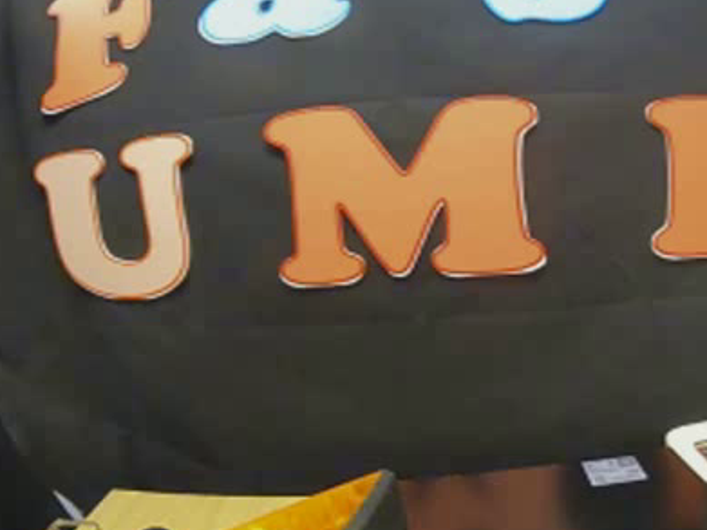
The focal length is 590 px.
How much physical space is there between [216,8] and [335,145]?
0.366 meters

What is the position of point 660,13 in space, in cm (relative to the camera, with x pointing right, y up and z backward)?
(45.4, 47.4, -77.3)

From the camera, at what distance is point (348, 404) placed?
0.912 meters

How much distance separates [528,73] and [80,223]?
80.4cm

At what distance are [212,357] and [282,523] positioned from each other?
2.821 ft

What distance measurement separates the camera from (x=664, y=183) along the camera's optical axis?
2.591 feet

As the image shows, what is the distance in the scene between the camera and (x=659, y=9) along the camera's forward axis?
0.773 meters

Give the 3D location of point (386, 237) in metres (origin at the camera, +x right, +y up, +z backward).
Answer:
(0.046, 0.045, -0.871)

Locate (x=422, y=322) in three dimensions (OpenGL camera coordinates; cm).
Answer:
(10.0, -9.9, -87.7)

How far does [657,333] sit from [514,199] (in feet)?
1.065

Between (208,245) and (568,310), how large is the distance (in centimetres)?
57.1

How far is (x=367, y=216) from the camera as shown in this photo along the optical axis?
874 millimetres

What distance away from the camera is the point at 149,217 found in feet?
3.120

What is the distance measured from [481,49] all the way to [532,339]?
0.510m

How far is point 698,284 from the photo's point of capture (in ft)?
2.591

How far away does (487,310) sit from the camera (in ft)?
2.809

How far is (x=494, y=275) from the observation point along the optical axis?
850mm

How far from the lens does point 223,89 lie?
0.910 metres
